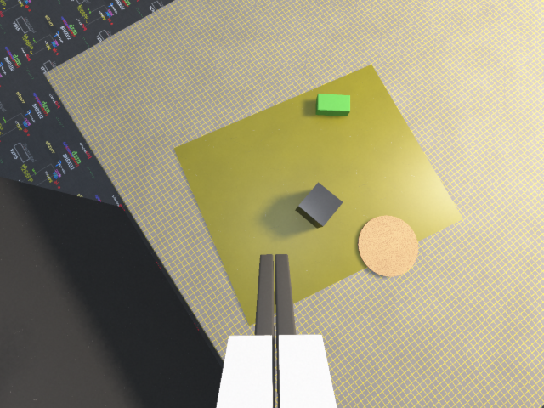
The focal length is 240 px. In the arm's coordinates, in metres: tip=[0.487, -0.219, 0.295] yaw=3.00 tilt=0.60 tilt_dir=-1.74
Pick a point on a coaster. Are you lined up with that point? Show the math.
Coaster: at (388, 246)
Where the gripper would land if lowered straight down: (271, 252)
Gap right in the image ~ 0.184 m
Gap up in the image ~ 0.008 m
Image right, in the arm's axes = (cos(yaw), sin(yaw)) = (cos(3.00), sin(3.00)) = (-0.990, 0.141)
Image up, in the arm's axes = (-sin(yaw), cos(yaw)) = (-0.141, -0.990)
Move = gap right * image right + gap up * image up = 0.184 * (-0.990, 0.141) + 0.008 * (-0.141, -0.990) = (-0.183, 0.018) m
Goal = tip + move = (0.487, -0.219) + (-0.183, 0.018) = (0.304, -0.201) m
Length of the move = sqrt((-0.183)**2 + 0.018**2) = 0.184 m
Lined up (within 0.02 m)? 0.184 >= 0.02, so no
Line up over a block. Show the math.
Block: at (319, 206)
Where the gripper would land if lowered straight down: (271, 252)
Gap right in the image ~ 0.069 m
Gap up in the image ~ 0.066 m
Image right, in the arm's axes = (cos(yaw), sin(yaw)) = (cos(3.00), sin(3.00)) = (-0.990, 0.141)
Image up, in the arm's axes = (-sin(yaw), cos(yaw)) = (-0.141, -0.990)
Move = gap right * image right + gap up * image up = 0.069 * (-0.990, 0.141) + 0.066 * (-0.141, -0.990) = (-0.078, -0.056) m
Goal = tip + move = (0.487, -0.219) + (-0.078, -0.056) = (0.409, -0.275) m
Length of the move = sqrt((-0.078)**2 + (-0.056)**2) = 0.096 m
Lined up before the move (within 0.02 m)? 0.096 >= 0.02, so no
